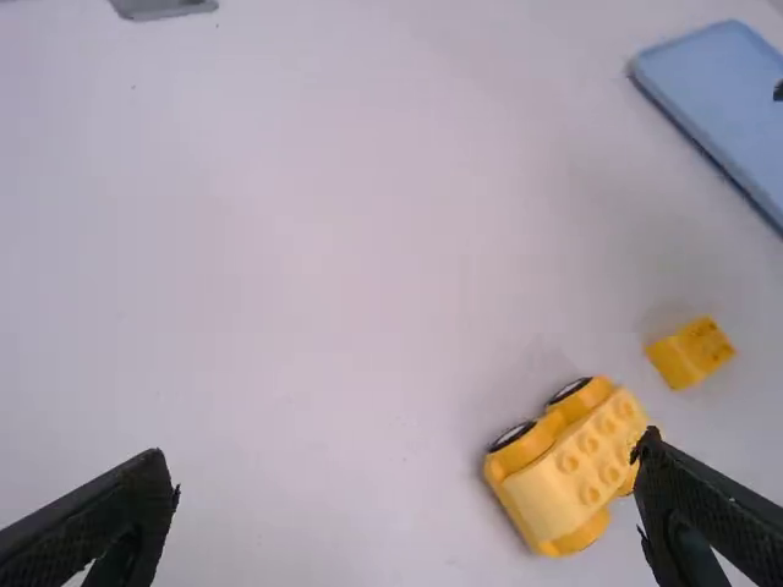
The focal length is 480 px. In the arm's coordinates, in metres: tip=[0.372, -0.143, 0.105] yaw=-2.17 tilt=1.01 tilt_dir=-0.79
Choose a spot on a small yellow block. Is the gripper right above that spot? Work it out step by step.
Small yellow block: pixel (691, 354)
Where the gripper would land: (314, 527)
Gap right in the image ≈ 0.225 m
Gap up in the image ≈ 0.100 m
Image right, in the arm's axes = (cos(yaw), sin(yaw)) = (cos(-2.17), sin(-2.17)) = (-0.564, -0.826)
Image up, in the arm's axes = (-sin(yaw), cos(yaw)) = (0.826, -0.564)
Move = gap right × image right + gap up × image up = 0.225 × (-0.564, -0.826) + 0.100 × (0.826, -0.564) = (-0.044, -0.242) m
Goal = tip + move = (0.372, -0.143) + (-0.044, -0.242) = (0.328, -0.385) m
Distance to move = √((-0.044)² + (-0.242)²) = 0.246 m
Lined up (within 0.02 m)? 0.246 ≥ 0.02, so no
